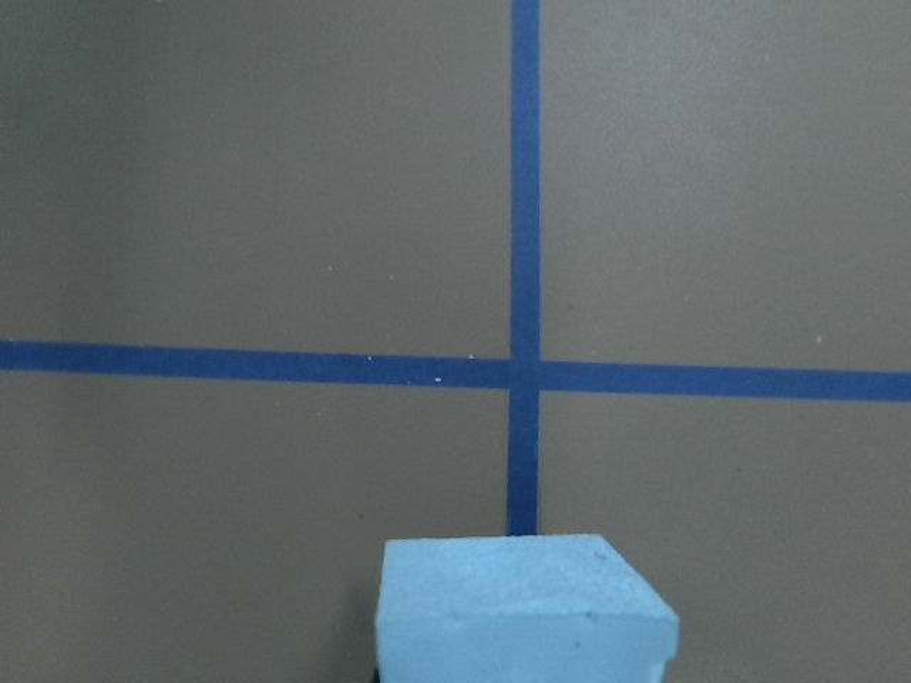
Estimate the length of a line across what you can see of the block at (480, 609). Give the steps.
Actual span: about 5.7 cm
Opposite edges: (377, 609), (671, 609)
Apparent span = 671 - 377 = 294 px
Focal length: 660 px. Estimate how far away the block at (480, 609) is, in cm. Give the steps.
Distance = focal length * actual span / apparent span = 660 * 5.7 / 294 = 12.8 cm
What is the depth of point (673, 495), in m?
0.215
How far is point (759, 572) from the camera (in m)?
0.212
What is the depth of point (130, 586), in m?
0.209
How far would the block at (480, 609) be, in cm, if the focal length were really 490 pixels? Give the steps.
Distance = focal length * actual span / apparent span = 490 * 5.7 / 294 = 9.5 cm
